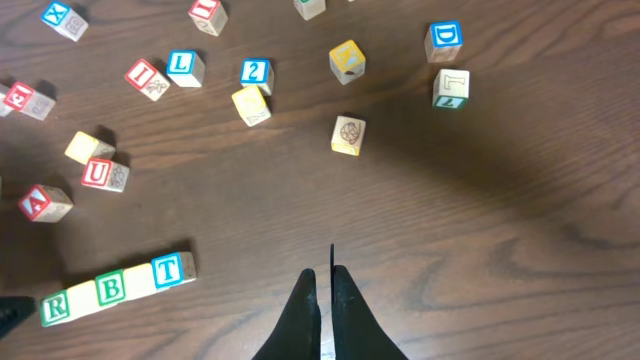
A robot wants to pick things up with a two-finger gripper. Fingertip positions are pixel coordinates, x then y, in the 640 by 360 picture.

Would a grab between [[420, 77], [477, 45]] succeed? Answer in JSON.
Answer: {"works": false, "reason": "slips"}

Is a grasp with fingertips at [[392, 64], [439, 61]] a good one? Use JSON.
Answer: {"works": false, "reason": "finger_hits_object"}

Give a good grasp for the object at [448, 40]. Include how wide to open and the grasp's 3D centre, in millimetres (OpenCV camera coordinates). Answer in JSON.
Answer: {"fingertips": [[416, 48], [463, 45]], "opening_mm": 54, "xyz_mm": [142, -152, 372]}

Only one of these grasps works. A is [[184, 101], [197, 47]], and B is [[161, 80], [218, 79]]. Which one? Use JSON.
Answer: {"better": "A", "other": "blocked"}

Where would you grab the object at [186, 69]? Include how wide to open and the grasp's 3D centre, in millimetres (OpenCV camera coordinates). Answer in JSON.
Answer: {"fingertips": [[180, 95], [200, 53]], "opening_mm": 59, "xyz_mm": [-153, -126, 390]}

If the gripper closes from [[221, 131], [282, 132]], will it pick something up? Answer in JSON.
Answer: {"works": false, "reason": "slips"}

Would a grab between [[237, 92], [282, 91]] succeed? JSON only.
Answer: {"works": true}

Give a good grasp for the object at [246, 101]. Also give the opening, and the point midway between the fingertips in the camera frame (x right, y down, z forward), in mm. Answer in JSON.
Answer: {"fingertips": [[227, 108], [283, 110]], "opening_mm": 66, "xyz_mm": [-71, -80, 373]}

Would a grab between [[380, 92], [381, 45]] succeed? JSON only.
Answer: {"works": false, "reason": "misses"}

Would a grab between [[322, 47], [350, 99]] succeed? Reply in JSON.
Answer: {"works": true}

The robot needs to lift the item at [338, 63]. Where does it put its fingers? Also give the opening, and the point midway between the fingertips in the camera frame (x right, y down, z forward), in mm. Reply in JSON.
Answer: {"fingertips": [[326, 79], [367, 57]], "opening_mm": 54, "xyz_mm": [35, -128, 375]}

